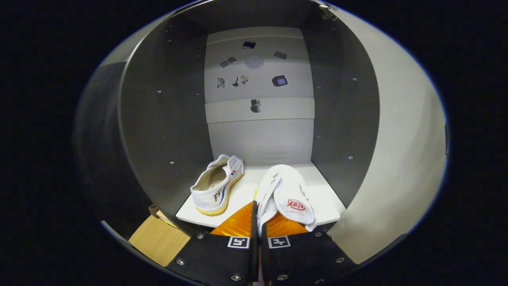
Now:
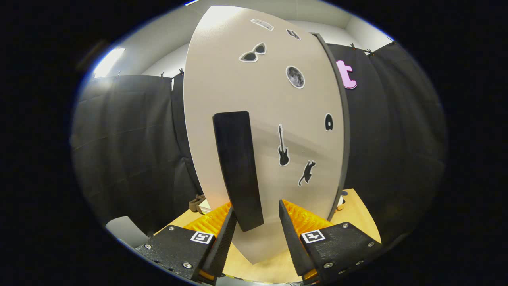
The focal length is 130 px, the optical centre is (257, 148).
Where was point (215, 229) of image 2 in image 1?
on the gripper
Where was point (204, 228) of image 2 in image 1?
on the gripper
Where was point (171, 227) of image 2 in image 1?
on the gripper
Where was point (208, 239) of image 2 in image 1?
on the gripper
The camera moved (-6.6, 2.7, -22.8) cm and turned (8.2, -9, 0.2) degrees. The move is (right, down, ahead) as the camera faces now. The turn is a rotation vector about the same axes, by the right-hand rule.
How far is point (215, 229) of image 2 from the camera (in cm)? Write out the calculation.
Match in image 1: it moves with the camera, so can't triangulate
Estimated depth ≈ 8.2 cm
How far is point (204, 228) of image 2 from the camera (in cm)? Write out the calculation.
Match in image 1: it moves with the camera, so can't triangulate
Estimated depth ≈ 8.1 cm
